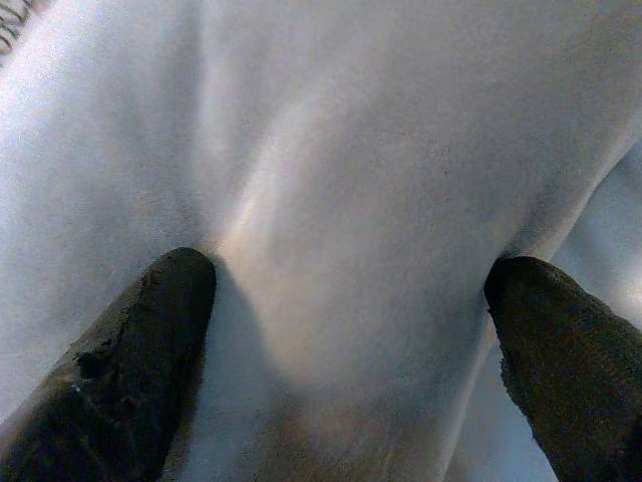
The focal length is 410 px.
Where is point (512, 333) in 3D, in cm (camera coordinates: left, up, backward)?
(-4.1, -2.1, -8.6)

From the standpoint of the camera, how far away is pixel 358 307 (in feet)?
0.289

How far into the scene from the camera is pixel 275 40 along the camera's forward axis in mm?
87

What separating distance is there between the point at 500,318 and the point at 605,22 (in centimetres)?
6.5

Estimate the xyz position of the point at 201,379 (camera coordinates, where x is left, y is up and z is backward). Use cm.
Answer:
(2.6, -3.1, -8.8)

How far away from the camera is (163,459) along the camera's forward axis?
67 mm

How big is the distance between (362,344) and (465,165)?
0.045m

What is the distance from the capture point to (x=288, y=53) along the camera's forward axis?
87 millimetres

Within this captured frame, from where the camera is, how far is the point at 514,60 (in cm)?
8.3

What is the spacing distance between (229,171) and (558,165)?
0.074m

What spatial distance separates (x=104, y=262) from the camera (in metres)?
0.094

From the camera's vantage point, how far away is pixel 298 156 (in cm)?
8.6

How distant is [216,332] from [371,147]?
5.4 centimetres

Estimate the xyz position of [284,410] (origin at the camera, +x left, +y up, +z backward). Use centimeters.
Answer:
(0.8, -4.0, -9.2)

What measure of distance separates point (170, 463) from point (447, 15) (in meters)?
0.108

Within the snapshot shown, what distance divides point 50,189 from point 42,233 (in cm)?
1.0

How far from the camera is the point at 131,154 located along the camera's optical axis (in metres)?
0.095

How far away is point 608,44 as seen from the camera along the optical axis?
85 millimetres
